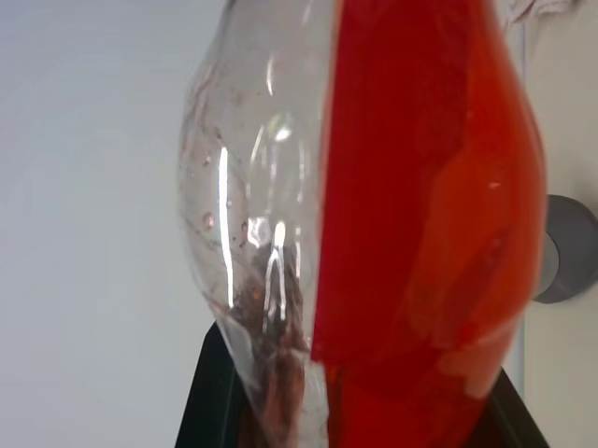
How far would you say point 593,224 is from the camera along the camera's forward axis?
291 millimetres

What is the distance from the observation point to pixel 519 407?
0.070 meters

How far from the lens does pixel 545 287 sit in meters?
0.332

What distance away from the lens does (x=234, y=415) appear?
0.059 metres

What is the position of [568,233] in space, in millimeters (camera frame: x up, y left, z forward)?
(-7, -218, 295)

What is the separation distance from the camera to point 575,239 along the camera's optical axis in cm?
29.4

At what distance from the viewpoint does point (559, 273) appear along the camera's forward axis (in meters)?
0.312

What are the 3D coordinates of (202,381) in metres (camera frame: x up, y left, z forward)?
(-0.028, 0.018, 0.065)

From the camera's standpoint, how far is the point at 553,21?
418 mm

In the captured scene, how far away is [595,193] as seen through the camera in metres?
0.319

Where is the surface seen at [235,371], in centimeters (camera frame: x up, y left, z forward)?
(-2.5, 1.1, 6.2)

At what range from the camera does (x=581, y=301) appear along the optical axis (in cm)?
33.2
